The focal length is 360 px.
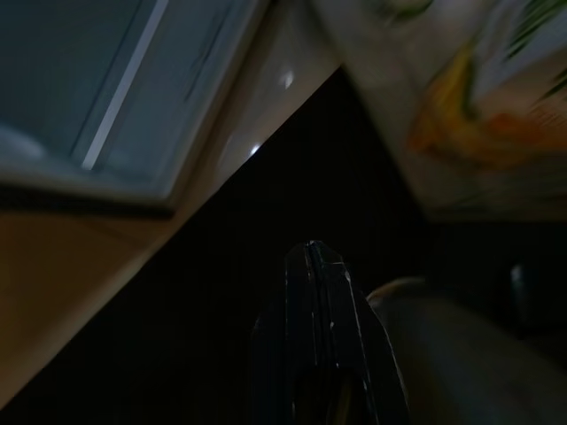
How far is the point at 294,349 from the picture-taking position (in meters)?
0.068

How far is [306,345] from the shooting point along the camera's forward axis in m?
0.068

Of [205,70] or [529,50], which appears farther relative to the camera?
[205,70]

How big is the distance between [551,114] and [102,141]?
391mm

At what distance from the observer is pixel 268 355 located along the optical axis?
6.9 centimetres

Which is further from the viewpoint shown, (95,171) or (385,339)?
(95,171)

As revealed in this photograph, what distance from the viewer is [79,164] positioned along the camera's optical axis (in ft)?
1.195

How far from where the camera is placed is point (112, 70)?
382mm

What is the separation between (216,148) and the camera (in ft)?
2.136

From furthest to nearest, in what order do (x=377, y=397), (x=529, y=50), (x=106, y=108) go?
1. (x=106, y=108)
2. (x=529, y=50)
3. (x=377, y=397)

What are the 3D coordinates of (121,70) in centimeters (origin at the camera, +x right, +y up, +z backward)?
(-17.9, 15.1, -38.4)

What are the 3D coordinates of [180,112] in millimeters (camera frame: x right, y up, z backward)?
(-157, 142, -520)

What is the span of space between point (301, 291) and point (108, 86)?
15.36 inches

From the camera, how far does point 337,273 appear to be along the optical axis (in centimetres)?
8.1

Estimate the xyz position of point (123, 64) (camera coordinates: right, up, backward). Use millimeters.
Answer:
(-177, 158, -384)

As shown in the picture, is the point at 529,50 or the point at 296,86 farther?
the point at 296,86

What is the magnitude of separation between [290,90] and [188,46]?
0.729 feet

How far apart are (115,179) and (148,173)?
93 millimetres

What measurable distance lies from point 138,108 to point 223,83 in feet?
0.690

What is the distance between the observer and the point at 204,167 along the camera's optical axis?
0.653 meters

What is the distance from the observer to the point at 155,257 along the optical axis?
659 millimetres

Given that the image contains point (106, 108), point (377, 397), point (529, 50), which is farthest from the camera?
point (106, 108)

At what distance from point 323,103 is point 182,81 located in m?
0.255
